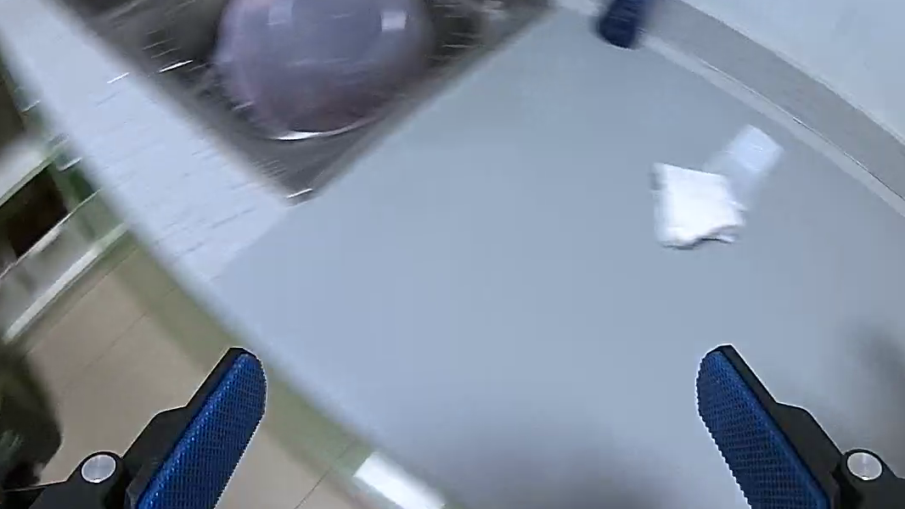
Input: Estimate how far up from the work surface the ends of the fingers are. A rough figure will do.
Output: about 0.16 m
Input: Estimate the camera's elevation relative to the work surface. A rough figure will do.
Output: about 0.29 m
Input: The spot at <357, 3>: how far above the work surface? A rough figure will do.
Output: about 0.05 m
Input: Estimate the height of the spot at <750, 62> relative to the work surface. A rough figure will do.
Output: about 0.03 m
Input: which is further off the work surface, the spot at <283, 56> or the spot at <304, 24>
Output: the spot at <304, 24>
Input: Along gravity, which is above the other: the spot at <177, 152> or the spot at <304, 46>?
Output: the spot at <304, 46>
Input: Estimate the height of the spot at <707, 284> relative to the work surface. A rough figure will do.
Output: about 0.00 m
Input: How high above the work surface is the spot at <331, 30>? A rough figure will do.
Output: about 0.04 m
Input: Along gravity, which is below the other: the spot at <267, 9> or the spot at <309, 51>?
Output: the spot at <309, 51>
